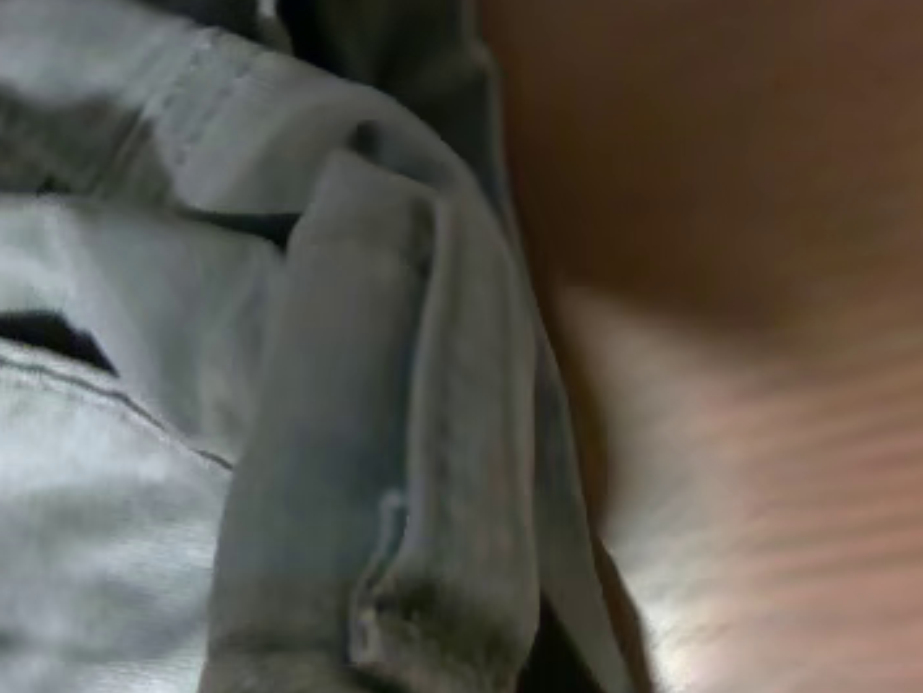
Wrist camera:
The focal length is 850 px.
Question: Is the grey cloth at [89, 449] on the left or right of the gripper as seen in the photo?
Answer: Left, no doubt.

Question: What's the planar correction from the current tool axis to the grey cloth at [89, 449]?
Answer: The gripper should go 7.3 centimeters left and 3.3 centimeters down.

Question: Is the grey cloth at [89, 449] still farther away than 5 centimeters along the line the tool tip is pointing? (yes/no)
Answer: yes

